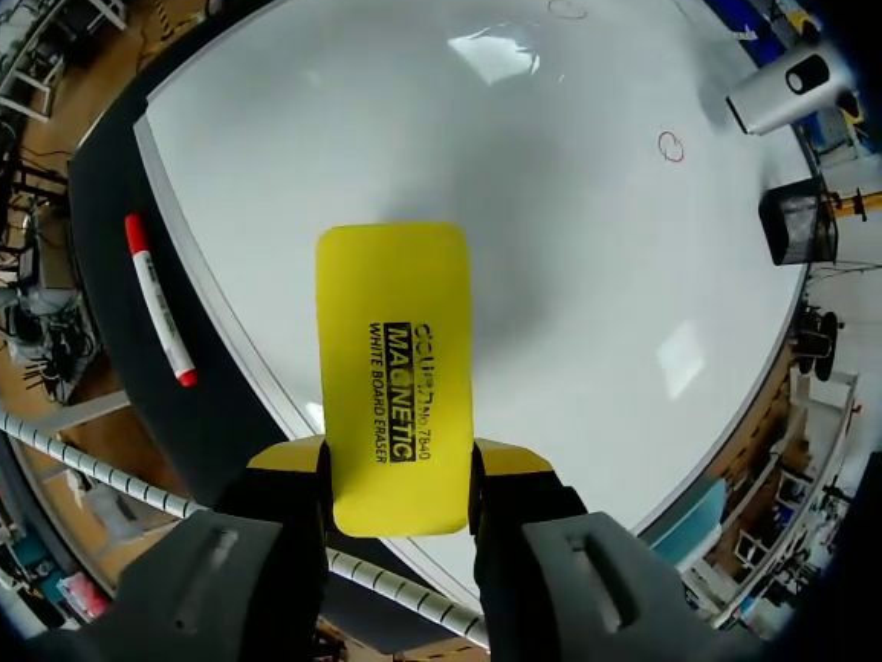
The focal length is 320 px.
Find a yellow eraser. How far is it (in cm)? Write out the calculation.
Pixel: (395, 280)
Endpoints: (322, 383), (469, 376)
Span in the image = sqrt((469 - 322)**2 + (383 - 376)**2) = 147 px
Physical span ~ 4.2 cm
Distance = focal length * physical span / span in the image = 320 * 4.2 / 147 = 9.1 cm
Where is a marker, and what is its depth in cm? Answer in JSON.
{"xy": [164, 321], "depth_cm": 18.1}
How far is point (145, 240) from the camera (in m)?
0.187
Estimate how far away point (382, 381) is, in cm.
8.8
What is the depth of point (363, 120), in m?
0.180
